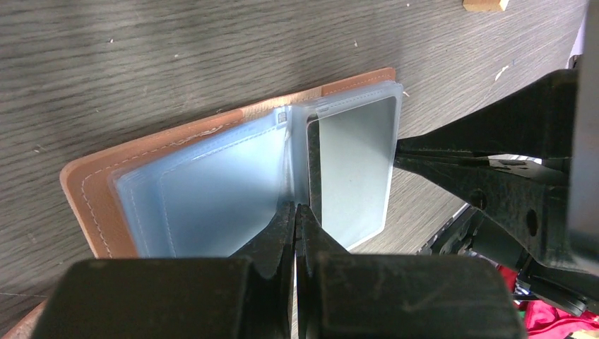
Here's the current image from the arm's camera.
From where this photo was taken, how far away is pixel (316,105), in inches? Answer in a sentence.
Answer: From where the picture was taken, pixel (316,105) is about 5.0 inches away.
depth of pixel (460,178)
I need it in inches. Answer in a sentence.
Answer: Pixel (460,178) has a depth from the camera of 5.0 inches.
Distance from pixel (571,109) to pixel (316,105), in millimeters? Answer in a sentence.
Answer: The segment joining pixel (316,105) and pixel (571,109) has a length of 80 millimeters.
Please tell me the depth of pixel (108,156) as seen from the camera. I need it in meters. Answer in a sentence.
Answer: Measured from the camera, pixel (108,156) is 0.091 meters away.
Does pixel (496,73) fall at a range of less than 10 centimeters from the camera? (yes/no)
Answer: No.
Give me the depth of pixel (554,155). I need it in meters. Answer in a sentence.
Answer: The camera is separated from pixel (554,155) by 0.080 meters.
